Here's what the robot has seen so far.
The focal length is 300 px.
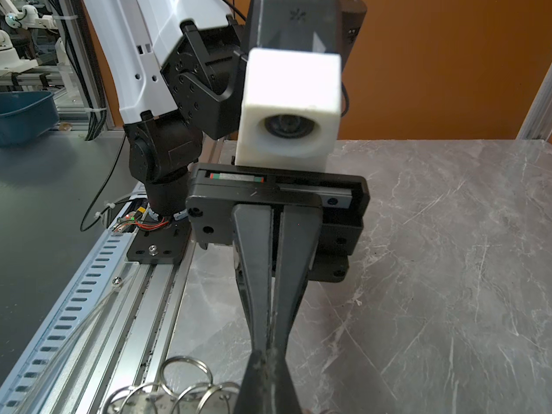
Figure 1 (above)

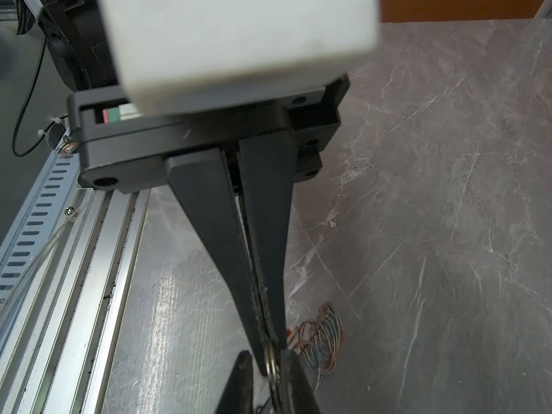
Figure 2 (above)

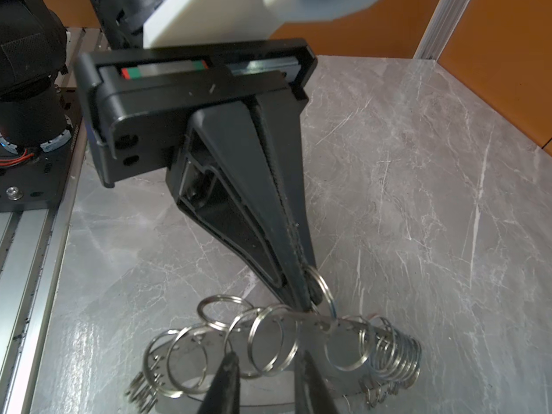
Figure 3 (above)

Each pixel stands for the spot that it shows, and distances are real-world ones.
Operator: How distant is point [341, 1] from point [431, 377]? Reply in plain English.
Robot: 10.7 inches or so.
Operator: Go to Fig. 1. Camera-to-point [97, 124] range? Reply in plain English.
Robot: Around 25.5 inches.
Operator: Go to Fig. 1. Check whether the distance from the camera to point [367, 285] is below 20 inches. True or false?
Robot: True.
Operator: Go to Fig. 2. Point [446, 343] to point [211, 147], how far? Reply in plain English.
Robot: Straight line: 10.0 inches.
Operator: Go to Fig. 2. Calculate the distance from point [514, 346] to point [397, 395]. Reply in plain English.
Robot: My estimate is 4.3 inches.
